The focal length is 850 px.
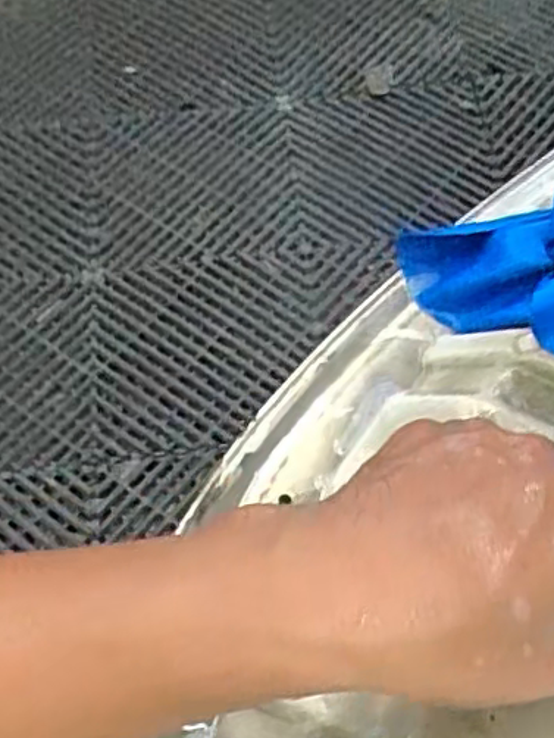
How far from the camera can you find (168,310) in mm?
798

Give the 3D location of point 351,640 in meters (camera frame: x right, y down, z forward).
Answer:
(0.020, 0.072, 0.219)

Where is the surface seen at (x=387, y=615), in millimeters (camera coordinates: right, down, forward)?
(30, 66, 222)

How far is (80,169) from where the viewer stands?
883mm

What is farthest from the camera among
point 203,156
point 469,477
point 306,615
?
point 203,156

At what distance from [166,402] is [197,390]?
0.03m

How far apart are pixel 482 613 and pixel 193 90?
79.7 centimetres

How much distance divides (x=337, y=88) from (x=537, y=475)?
0.75 metres

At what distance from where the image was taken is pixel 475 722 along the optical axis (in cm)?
32.1

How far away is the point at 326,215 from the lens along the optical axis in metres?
0.85

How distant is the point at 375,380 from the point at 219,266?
383mm

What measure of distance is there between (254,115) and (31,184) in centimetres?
23.2

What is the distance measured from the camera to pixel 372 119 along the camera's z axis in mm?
916

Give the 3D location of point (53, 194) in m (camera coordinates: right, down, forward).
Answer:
(-0.211, -0.163, 0.869)

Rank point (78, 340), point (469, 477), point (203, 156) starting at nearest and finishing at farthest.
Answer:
1. point (469, 477)
2. point (78, 340)
3. point (203, 156)

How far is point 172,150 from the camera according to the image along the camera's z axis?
88.2 cm

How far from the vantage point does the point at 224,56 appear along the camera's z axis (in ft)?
3.15

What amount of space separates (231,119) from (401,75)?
19.0cm

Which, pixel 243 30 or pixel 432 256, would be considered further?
pixel 243 30

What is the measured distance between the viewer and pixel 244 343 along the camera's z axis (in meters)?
0.78

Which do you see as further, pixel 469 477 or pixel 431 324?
pixel 431 324

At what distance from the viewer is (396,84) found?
3.045 ft

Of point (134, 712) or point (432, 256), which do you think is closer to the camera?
point (134, 712)
